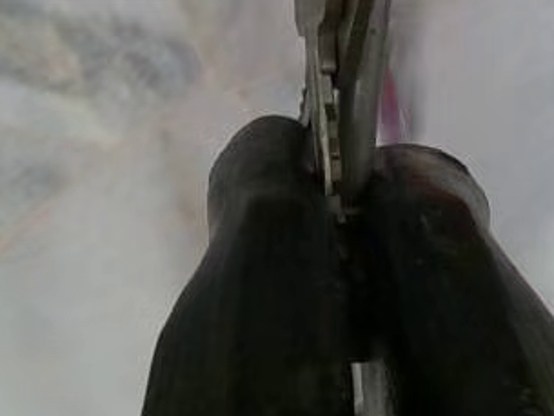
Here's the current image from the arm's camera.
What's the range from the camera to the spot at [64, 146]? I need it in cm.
66.2 centimeters
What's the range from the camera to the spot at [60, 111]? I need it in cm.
66.3 centimeters
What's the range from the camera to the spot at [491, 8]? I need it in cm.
68.1 centimeters
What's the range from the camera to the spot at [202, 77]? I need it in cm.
66.7 centimeters
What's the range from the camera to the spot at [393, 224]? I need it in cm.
7.3 centimeters
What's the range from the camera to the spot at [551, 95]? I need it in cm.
68.0 centimeters
